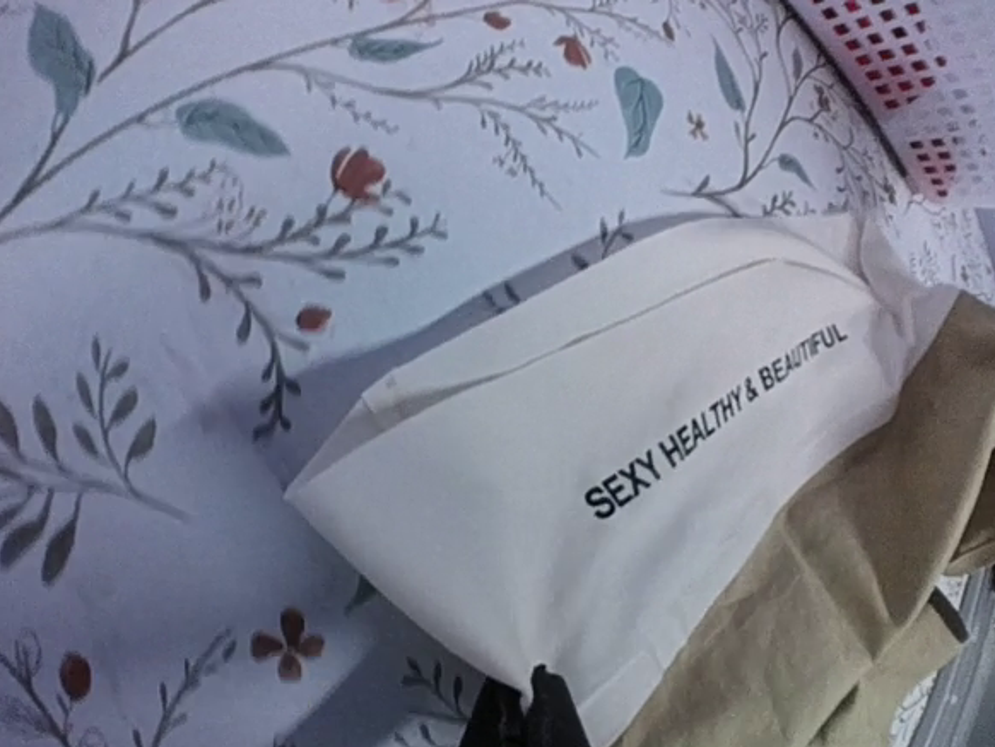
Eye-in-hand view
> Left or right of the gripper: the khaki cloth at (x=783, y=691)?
right
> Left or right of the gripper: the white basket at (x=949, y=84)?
right
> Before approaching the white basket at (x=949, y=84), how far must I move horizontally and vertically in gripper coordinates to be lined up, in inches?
8.1 inches right / 5.5 inches up
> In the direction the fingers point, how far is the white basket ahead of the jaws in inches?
about 7.3 inches
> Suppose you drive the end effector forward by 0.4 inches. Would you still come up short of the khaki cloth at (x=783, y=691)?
yes
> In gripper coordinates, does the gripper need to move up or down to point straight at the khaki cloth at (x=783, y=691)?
down
